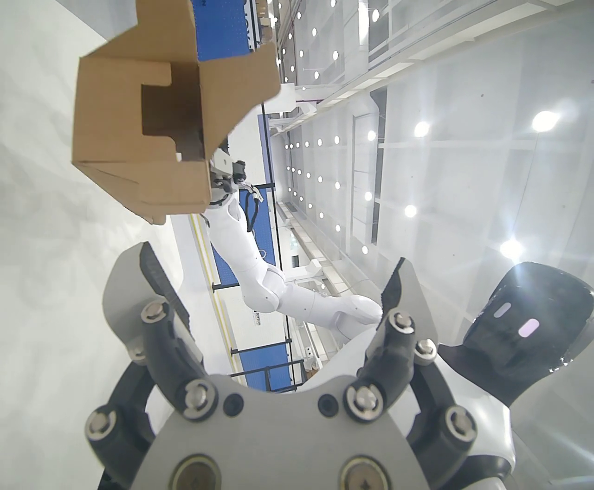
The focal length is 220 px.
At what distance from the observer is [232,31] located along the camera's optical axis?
2.31m

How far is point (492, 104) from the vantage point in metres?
2.90

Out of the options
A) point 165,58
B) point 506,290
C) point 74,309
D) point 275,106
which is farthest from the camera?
point 275,106

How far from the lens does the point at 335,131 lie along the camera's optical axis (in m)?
6.20

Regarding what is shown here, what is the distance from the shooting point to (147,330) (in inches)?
2.72

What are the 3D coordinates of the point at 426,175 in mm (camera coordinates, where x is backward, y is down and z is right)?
(-4020, -1371, 2649)

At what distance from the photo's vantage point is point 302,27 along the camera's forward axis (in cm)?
595.5

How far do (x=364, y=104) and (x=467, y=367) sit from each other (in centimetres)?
610.4

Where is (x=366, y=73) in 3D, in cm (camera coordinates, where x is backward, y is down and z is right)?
(-426.6, -352.0, 165.1)

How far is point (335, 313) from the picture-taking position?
607 millimetres

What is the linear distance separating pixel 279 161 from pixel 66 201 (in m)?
7.97

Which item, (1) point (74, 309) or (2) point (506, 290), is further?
(2) point (506, 290)

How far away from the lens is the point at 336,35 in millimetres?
4997

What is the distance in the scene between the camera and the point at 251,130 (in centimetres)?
272.9

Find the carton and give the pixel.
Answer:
[158, 121]

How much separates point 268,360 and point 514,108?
16.953 ft

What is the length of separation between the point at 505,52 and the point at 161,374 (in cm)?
477.5

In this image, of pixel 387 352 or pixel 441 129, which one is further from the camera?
pixel 441 129
